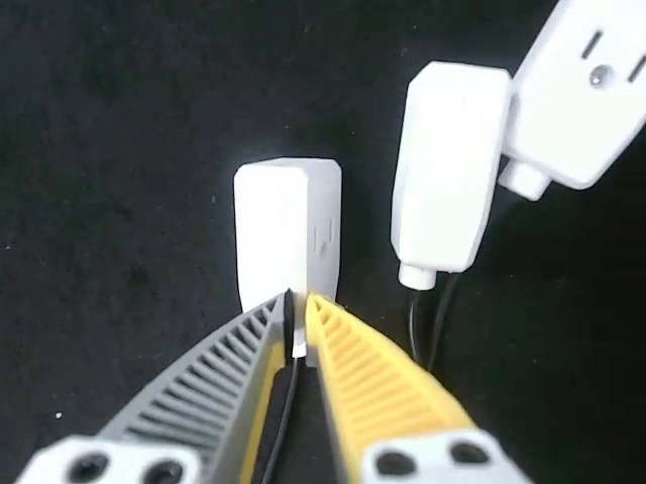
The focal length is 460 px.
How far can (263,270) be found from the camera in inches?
4.55

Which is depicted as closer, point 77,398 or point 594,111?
point 594,111

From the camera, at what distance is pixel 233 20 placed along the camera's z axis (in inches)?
5.12

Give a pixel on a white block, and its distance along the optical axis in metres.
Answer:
(287, 227), 0.110 metres

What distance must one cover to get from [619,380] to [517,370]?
30 mm

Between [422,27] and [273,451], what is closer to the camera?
[422,27]

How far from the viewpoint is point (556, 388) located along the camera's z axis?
0.141m

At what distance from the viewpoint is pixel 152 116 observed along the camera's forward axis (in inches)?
5.46

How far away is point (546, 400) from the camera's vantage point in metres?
0.142

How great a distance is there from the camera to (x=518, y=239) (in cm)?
13.3

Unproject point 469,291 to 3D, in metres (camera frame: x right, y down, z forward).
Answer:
(0.047, 0.017, 0.138)

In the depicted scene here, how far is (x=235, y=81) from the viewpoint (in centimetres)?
13.3

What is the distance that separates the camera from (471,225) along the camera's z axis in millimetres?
110

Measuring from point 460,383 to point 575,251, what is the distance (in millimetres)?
52

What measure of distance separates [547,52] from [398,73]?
0.038 meters

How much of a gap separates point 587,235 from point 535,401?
54 mm

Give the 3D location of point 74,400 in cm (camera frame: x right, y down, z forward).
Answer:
(-8.4, 5.8, 16.3)

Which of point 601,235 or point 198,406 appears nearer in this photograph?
point 198,406
